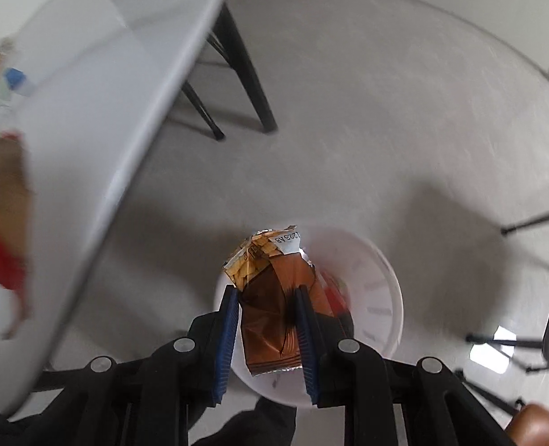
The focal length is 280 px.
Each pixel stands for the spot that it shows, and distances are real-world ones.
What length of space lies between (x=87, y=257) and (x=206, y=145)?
96.1 cm

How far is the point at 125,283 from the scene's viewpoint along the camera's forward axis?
954 millimetres

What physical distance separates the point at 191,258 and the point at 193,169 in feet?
1.142

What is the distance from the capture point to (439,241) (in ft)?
2.753

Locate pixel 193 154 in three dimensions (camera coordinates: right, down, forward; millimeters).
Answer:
(-324, -276, 1051)

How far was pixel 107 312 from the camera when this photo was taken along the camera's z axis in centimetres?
93.6

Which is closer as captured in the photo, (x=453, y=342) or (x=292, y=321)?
(x=292, y=321)

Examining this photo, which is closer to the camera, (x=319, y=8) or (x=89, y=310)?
(x=89, y=310)

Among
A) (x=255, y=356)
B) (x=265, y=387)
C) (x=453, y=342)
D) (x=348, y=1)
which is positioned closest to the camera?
(x=255, y=356)

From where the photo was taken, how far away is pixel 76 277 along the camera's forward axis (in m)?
0.160

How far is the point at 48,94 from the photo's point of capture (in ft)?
0.755

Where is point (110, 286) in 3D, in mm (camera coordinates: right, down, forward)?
(-666, 261, 959)

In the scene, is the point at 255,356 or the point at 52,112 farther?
the point at 52,112

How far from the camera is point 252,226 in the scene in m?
0.942

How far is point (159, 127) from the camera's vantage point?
0.615 feet

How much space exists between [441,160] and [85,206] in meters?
1.110

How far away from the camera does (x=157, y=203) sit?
3.339ft

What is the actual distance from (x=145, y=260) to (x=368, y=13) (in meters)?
1.710

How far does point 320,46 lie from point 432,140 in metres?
0.695

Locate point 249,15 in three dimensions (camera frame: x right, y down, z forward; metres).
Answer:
(-0.133, -1.211, 1.270)

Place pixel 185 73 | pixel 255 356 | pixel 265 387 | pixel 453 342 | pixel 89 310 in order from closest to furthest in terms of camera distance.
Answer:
1. pixel 255 356
2. pixel 185 73
3. pixel 265 387
4. pixel 453 342
5. pixel 89 310

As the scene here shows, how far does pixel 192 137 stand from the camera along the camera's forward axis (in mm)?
1076

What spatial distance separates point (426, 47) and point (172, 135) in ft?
4.447
